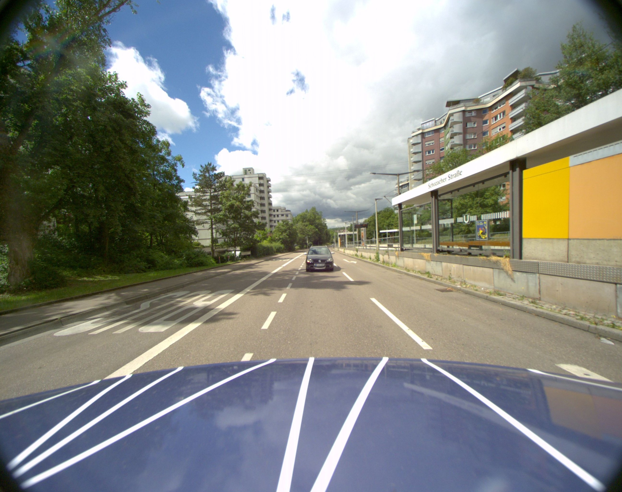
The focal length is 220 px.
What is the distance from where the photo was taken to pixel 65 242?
15.1 m

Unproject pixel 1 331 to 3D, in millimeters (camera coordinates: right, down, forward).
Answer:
(-6407, 1701, 4503)

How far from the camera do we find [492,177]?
6294mm

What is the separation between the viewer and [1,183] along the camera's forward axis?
7.38 m

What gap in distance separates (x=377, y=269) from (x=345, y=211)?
43.2m

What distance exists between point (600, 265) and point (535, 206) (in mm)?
1590

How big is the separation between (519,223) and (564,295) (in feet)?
5.75

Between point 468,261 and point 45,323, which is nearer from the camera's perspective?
point 45,323

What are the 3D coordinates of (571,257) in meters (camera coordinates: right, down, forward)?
(4.91, 0.16, 4.14)

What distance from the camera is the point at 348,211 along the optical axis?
55.5m

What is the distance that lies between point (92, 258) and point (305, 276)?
559 inches

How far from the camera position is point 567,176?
13.6 ft

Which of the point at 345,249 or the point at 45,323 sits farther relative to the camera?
the point at 345,249

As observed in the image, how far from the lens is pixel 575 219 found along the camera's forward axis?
4042 millimetres

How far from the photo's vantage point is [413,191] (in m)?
10.2

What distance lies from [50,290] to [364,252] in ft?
65.7

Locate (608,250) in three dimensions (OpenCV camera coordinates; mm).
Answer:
(4926, 36, 3628)

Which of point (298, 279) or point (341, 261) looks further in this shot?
point (341, 261)

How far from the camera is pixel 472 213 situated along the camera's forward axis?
3055 cm

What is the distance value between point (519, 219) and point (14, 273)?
15.8m

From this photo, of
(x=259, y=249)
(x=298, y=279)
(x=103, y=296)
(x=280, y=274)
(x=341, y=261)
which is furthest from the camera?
(x=259, y=249)

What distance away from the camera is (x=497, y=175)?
6.09m

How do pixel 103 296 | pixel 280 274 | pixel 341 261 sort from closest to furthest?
pixel 103 296, pixel 280 274, pixel 341 261
